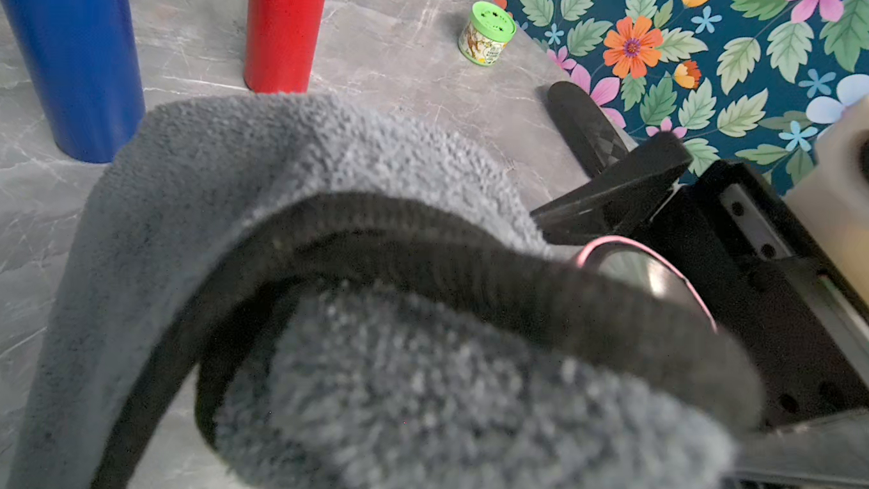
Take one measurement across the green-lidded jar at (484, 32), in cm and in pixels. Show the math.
Real span: about 8.2 cm
Edge pixels: (468, 58), (501, 8)
Apparent span = sqrt((501 - 468)^2 + (58 - 8)^2) = 60 px
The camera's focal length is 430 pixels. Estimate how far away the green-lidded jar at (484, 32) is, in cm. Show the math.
Depth = focal length * real span / apparent span = 430 * 8.2 / 60 = 58.8 cm
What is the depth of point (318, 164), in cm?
6.4
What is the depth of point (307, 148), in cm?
6.6
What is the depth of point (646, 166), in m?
0.174
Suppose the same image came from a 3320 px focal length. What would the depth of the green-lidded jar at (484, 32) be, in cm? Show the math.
Depth = focal length * real span / apparent span = 3320 * 8.2 / 60 = 453.7 cm
